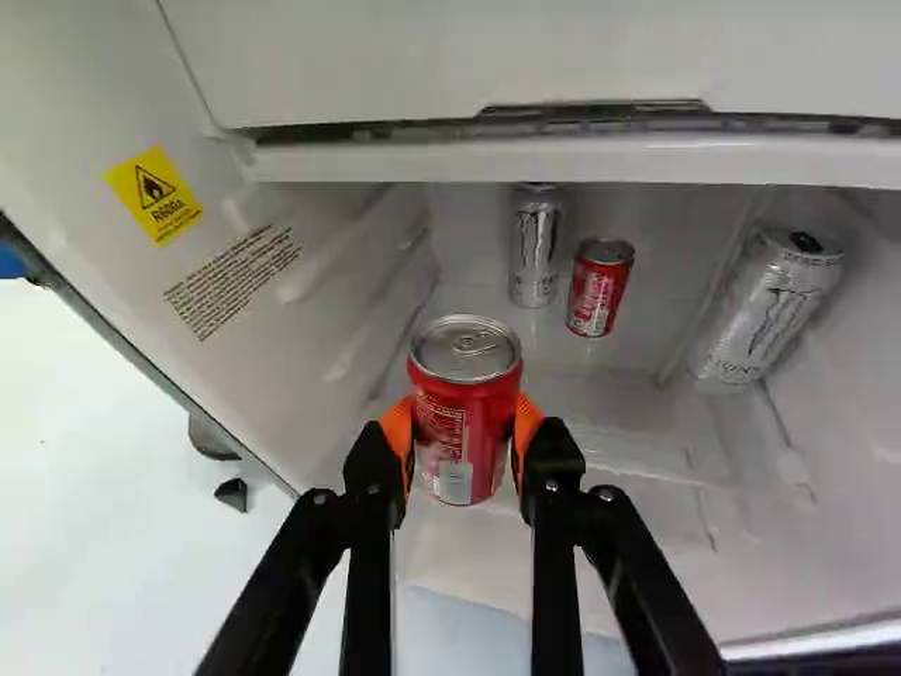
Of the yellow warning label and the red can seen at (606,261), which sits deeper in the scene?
red can
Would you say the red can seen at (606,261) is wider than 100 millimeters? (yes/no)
No.
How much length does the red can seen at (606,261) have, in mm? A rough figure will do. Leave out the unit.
105
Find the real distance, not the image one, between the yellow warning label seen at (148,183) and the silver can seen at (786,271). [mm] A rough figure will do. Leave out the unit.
377
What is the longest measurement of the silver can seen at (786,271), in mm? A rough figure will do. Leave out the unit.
148
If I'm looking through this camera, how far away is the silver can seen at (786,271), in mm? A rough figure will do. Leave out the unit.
236
